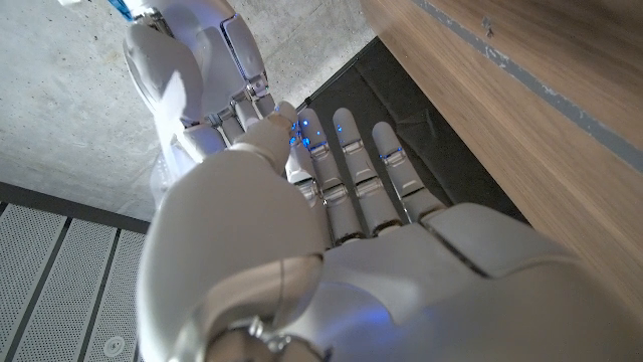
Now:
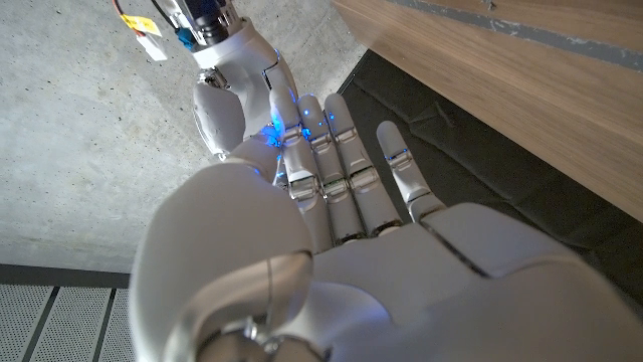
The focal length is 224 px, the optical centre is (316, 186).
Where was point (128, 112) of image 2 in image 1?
[106, 32]
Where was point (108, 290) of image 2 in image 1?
[62, 218]
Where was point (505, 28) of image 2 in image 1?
[496, 58]
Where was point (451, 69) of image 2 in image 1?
[445, 82]
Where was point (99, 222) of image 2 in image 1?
[61, 146]
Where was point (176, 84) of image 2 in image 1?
hidden
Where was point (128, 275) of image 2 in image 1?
[87, 207]
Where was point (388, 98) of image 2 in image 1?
[384, 92]
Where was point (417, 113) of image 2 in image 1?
[407, 115]
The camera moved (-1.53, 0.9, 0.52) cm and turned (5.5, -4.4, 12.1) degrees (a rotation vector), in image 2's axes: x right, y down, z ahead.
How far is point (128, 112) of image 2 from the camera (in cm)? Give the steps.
Same point in image 1: (106, 32)
Lens distortion: small, but non-square pixels can throw off triangulation
Estimated depth ≈ 76.0 cm
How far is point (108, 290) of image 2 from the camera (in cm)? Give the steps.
Same point in image 1: (62, 218)
Lens distortion: small, but non-square pixels can throw off triangulation
Estimated depth ≈ 110.7 cm
